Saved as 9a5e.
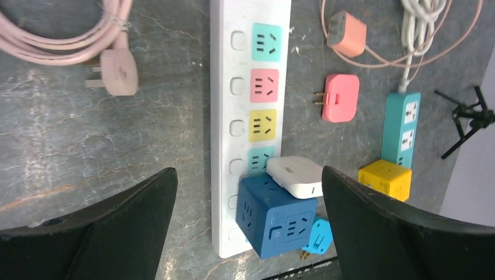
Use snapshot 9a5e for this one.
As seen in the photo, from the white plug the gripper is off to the right.
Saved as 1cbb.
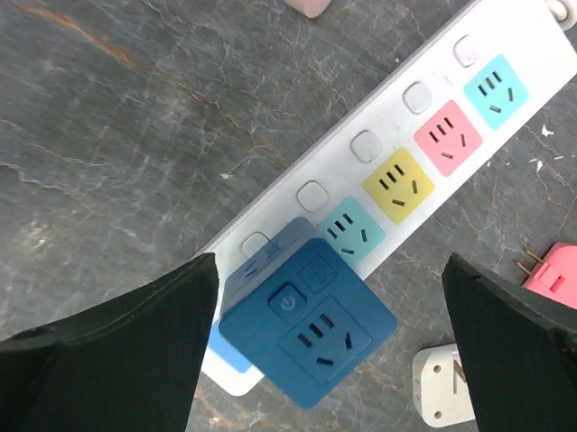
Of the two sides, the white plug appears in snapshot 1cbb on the right.
